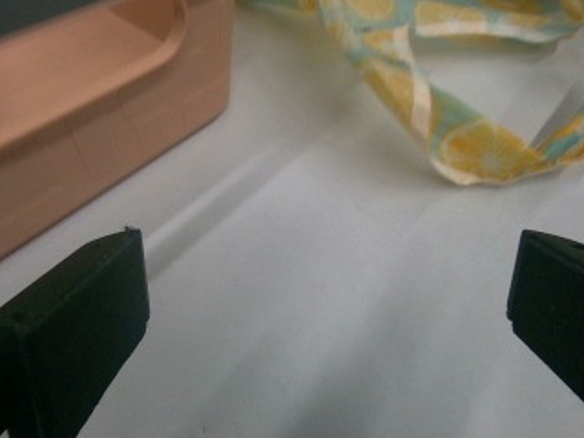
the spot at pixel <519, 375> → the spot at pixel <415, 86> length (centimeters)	13
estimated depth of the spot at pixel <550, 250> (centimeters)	8
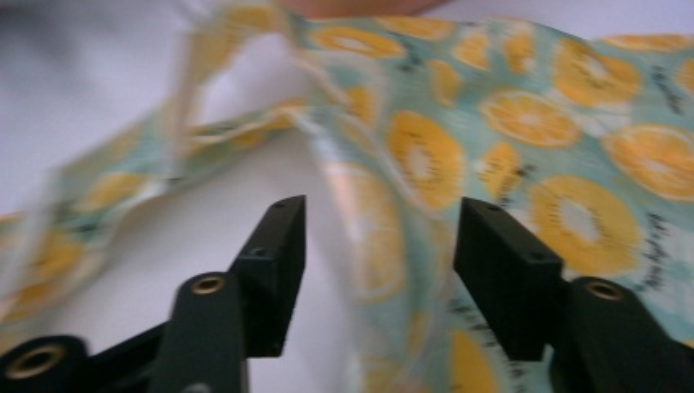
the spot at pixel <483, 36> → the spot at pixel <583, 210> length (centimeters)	12
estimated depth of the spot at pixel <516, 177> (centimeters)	17
